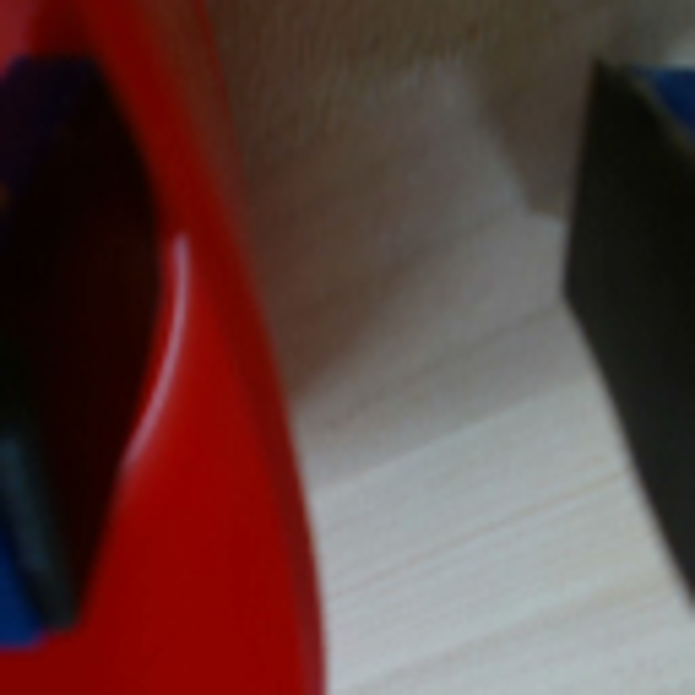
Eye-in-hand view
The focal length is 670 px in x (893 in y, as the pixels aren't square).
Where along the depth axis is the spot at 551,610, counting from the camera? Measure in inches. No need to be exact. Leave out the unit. 4
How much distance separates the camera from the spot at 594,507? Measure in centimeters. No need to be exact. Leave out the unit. 10
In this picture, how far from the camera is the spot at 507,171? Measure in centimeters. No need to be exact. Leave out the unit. 7
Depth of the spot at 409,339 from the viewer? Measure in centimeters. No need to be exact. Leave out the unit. 8
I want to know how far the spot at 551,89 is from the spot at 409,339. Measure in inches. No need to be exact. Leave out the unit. 1
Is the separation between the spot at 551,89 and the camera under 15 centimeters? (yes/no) Yes.
